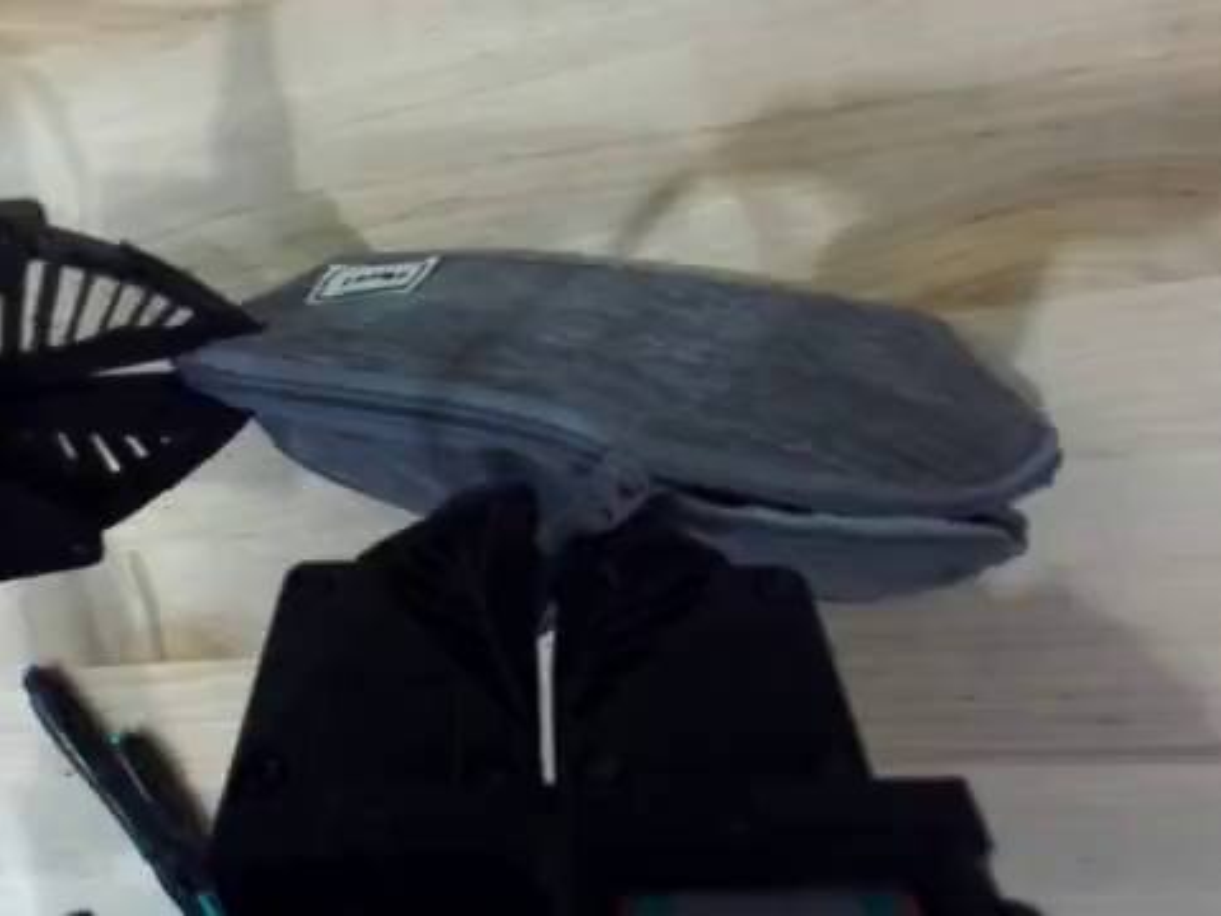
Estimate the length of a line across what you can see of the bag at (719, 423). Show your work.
True size: about 18.9 cm
Edges: (264, 328), (1036, 490)
Size in pixels = sqrt((1036 - 264)^2 + (490 - 328)^2) = 789 px
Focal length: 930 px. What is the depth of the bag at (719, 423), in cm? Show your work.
Distance from the camera = focal length * true size / size in pixels = 930 * 18.9 / 789 = 22.3 cm
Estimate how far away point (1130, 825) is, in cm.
27.1
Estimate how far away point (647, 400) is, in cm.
21.0
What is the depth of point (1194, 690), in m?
0.26
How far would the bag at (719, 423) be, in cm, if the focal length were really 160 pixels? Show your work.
Distance from the camera = focal length * true size / size in pixels = 160 * 18.9 / 789 = 3.8 cm
